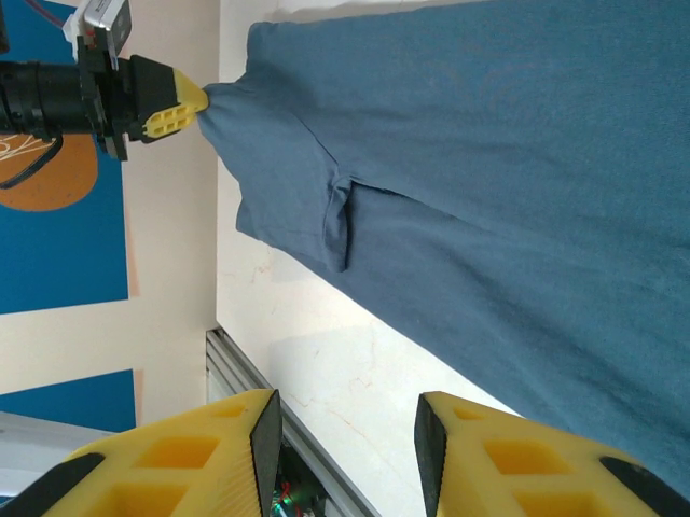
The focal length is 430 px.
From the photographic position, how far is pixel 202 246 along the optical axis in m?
0.712

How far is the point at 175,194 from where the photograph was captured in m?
0.670

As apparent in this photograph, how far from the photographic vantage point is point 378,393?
0.350 meters

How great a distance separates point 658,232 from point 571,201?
0.127 feet

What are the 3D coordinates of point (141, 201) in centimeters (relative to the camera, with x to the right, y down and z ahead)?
(-30.9, -8.7, 64.7)

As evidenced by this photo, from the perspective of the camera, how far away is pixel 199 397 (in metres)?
0.796

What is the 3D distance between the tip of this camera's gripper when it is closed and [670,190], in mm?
165

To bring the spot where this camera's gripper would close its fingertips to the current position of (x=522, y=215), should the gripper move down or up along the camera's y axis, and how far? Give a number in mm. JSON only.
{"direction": "up", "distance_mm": 56}

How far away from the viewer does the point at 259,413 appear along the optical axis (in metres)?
0.077

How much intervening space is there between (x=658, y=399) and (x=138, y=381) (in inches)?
29.05

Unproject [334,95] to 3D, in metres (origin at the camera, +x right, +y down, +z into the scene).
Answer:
(-0.007, -0.140, 0.361)

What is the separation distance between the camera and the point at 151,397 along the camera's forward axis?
0.737 m

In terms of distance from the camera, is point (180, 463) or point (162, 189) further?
point (162, 189)

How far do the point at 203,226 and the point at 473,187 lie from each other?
54.9 centimetres

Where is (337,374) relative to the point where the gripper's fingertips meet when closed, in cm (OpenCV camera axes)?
(-0.6, 7.6, 30.6)

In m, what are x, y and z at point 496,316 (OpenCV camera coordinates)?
(0.088, 0.033, 0.243)

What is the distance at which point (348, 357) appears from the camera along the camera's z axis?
1.255 ft

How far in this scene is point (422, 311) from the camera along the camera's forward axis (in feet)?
0.967

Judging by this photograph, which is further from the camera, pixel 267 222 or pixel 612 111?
pixel 267 222

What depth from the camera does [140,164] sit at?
0.636 meters

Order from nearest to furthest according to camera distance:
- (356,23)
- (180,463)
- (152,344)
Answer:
1. (180,463)
2. (356,23)
3. (152,344)

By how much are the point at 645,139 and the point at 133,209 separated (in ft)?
2.121

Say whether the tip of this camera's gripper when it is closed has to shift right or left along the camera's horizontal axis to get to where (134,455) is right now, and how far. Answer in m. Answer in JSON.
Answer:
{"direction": "left", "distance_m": 0.033}

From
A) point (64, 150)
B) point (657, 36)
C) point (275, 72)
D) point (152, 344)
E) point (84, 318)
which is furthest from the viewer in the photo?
point (152, 344)

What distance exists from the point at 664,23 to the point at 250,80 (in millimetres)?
369

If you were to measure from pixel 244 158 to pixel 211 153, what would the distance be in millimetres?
309
